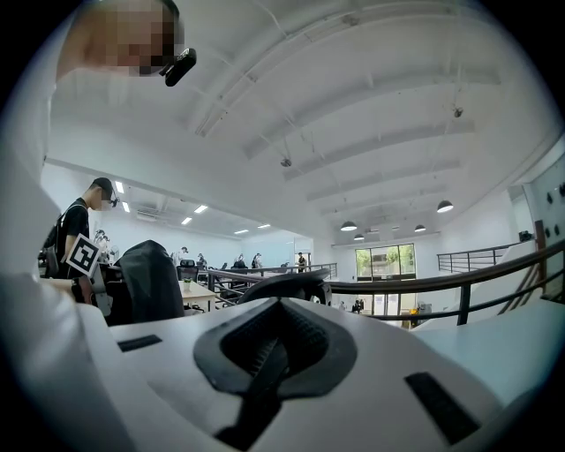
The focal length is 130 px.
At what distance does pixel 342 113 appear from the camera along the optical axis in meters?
1.892

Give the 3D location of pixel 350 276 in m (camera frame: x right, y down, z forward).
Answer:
(3.409, 2.388, 6.022)

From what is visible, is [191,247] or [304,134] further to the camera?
[191,247]

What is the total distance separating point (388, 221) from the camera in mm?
5301

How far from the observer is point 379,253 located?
607.9 cm

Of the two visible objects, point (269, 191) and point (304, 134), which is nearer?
point (304, 134)

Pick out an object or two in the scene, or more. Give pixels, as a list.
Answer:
- clothing (149, 282)

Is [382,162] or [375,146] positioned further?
[382,162]

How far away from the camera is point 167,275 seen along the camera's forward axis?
9.44 inches

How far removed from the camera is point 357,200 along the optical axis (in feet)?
15.890

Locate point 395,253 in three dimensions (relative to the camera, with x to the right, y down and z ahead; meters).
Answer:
(5.885, 1.300, 5.704)

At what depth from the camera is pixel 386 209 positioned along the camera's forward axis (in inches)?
192.43

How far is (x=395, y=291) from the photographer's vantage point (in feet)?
2.041

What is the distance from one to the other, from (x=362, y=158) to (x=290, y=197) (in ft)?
8.026

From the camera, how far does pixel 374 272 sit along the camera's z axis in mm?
5954

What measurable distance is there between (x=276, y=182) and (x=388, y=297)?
7676 mm

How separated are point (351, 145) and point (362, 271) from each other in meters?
6.034

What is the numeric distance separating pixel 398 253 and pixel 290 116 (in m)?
7.698
